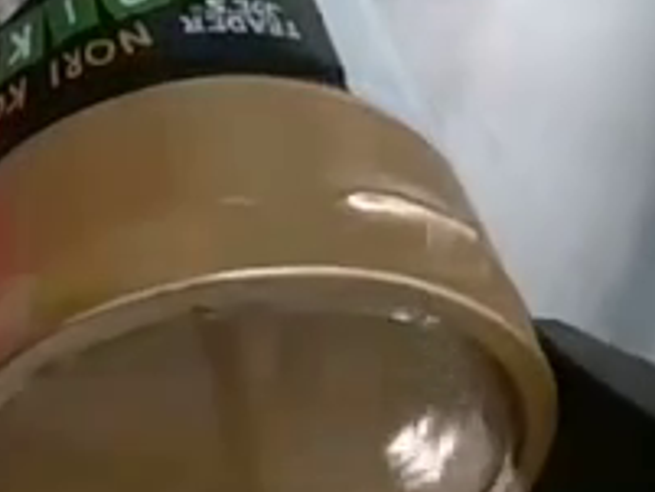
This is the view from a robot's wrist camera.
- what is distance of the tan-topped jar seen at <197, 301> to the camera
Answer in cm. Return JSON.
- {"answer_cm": 8.6}
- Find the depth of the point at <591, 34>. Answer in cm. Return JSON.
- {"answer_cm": 24.1}
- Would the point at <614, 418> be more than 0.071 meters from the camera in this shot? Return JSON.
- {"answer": true}
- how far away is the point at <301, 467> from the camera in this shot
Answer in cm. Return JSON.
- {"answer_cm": 11.0}
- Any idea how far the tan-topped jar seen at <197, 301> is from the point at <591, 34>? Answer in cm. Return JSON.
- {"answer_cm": 17.6}
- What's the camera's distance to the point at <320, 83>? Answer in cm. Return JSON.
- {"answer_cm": 10.4}
